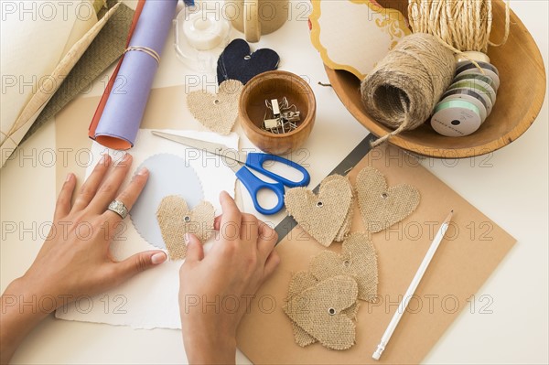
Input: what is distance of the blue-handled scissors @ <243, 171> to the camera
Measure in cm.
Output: about 82.4 centimeters
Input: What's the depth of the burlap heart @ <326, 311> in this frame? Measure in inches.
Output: about 30.2 inches
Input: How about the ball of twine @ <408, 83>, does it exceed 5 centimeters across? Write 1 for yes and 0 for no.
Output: 1
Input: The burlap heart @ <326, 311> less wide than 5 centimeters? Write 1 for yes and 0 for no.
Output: 0
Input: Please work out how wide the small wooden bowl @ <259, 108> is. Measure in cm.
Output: about 8.6 centimeters
